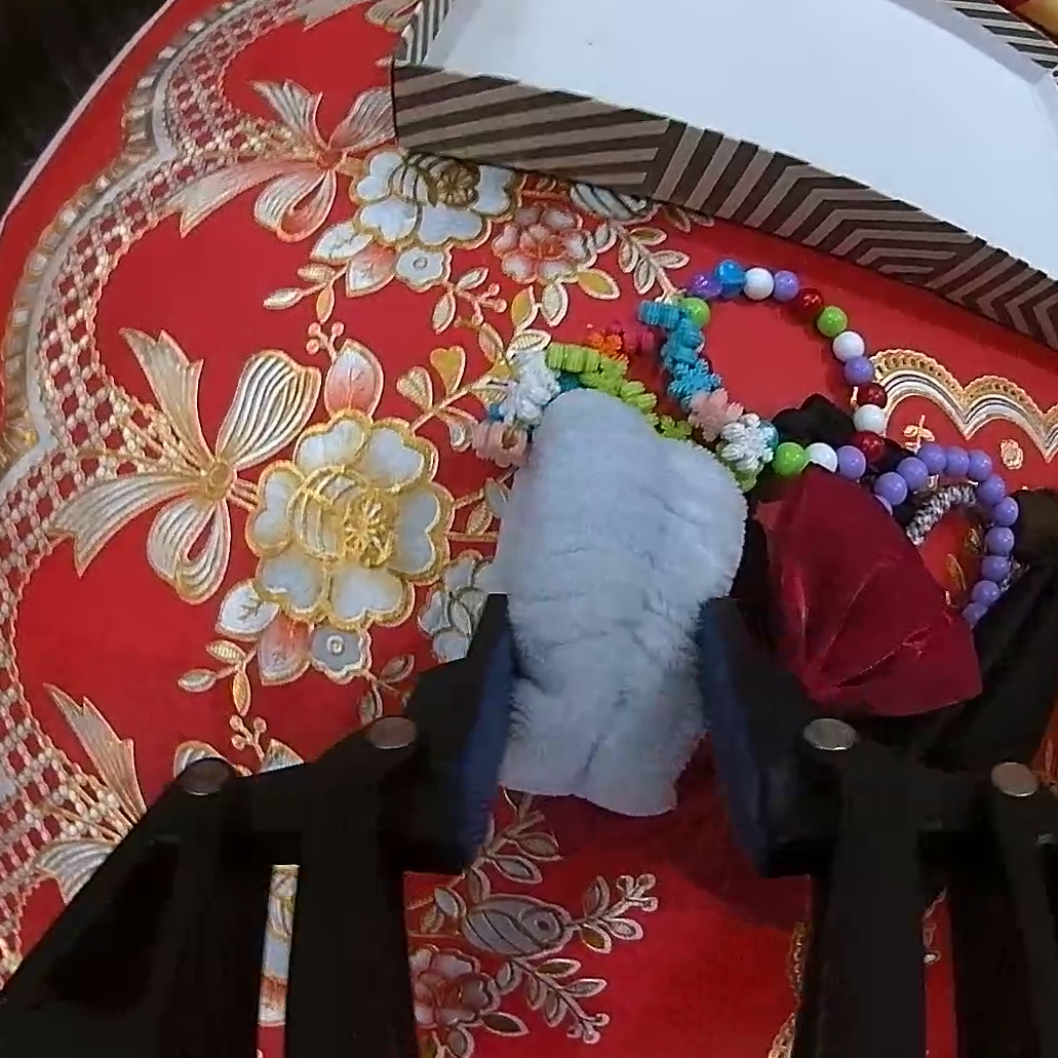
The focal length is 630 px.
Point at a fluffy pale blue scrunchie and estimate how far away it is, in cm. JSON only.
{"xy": [622, 534], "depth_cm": 11.6}
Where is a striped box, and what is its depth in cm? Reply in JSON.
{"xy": [473, 117], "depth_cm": 15.4}
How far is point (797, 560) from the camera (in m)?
0.136
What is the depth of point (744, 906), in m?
0.139
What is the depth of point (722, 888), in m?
0.139
